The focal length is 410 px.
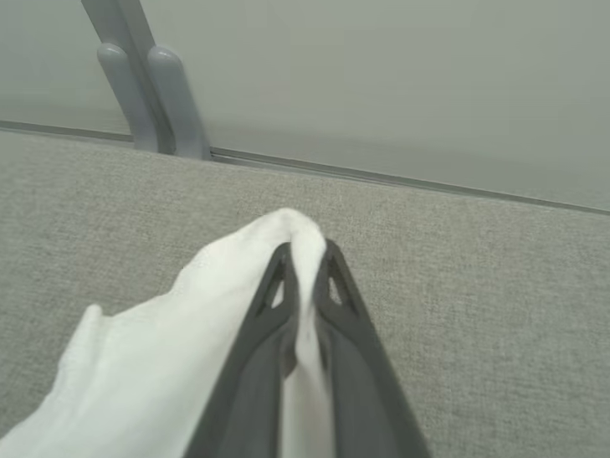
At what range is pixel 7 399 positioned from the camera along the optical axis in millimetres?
152

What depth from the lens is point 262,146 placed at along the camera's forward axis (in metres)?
0.53

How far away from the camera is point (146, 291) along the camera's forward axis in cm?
17.3

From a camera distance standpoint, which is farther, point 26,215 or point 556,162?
point 556,162

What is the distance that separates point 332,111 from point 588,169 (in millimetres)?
270

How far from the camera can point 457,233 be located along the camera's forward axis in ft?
0.64

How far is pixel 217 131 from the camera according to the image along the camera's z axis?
0.54 m

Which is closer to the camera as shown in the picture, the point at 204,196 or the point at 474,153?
the point at 204,196

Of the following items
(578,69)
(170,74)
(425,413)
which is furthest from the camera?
(170,74)

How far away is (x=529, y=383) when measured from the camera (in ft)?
0.54

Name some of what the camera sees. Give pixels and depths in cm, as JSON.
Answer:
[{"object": "slanted grey post", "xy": [123, 45], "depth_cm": 45.9}]

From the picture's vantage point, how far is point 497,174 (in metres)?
0.45

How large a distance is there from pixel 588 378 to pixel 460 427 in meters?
0.06

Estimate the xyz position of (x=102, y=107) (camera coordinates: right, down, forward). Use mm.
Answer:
(-269, -161, 532)

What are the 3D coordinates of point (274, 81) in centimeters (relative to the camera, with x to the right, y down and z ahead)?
(-3.5, -16.6, 46.2)

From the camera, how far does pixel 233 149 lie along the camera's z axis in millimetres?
545

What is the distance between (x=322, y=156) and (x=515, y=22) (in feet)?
0.76

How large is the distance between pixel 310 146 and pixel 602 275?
0.36 metres
